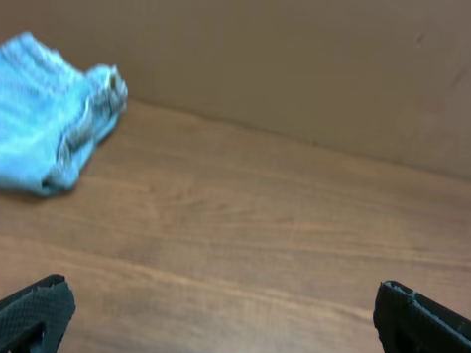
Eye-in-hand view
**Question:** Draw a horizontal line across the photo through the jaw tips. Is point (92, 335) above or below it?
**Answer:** Below.

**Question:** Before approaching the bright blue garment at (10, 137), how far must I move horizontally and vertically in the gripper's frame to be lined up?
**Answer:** Left 9.7 in, down 1.8 in.

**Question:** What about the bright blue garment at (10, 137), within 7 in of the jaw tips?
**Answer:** Nope.

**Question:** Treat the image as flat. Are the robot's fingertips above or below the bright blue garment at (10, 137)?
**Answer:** Below.

